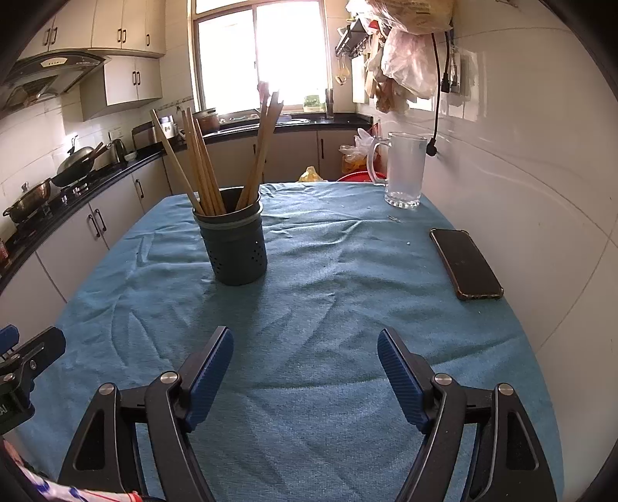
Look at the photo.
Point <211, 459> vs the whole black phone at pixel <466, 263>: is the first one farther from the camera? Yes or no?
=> No
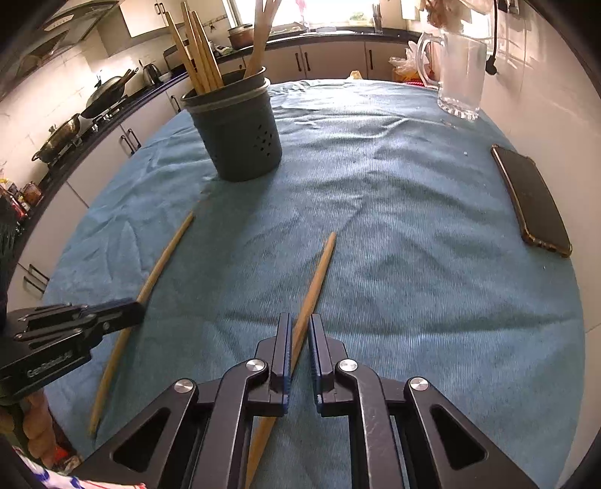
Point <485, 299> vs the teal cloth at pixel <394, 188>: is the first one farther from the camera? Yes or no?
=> No
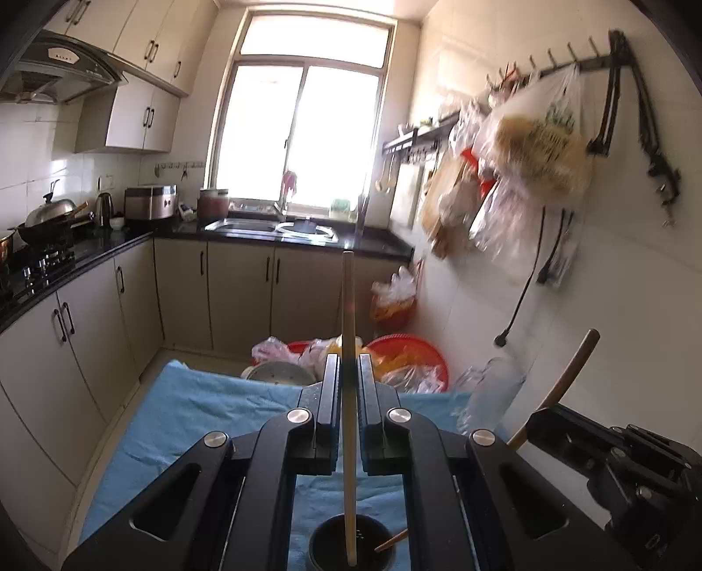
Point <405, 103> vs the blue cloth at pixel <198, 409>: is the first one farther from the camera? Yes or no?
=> Yes
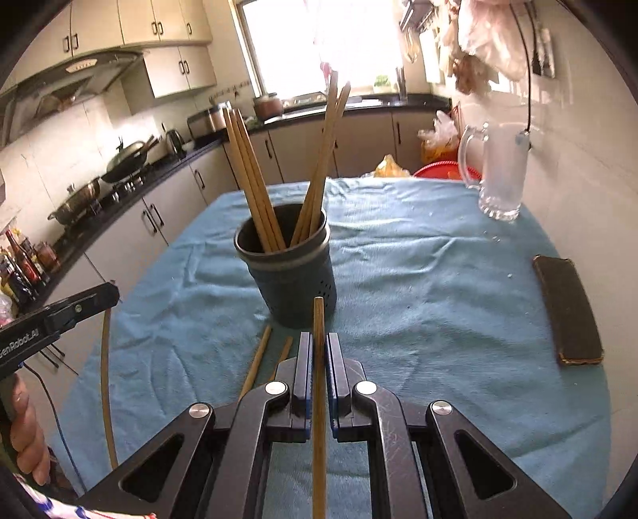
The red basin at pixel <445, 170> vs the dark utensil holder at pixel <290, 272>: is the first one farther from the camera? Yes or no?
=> Yes
